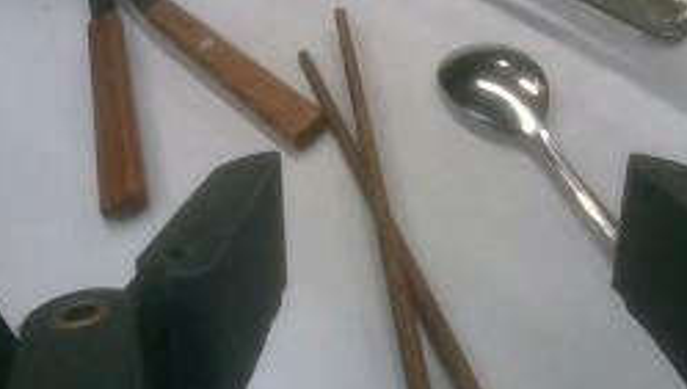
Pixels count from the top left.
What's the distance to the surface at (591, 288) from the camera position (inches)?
7.2 in
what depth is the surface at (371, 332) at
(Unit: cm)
18.6 cm
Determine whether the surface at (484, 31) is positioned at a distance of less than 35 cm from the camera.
yep
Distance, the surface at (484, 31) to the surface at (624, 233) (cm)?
16.4 cm
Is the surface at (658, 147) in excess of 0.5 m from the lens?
nope
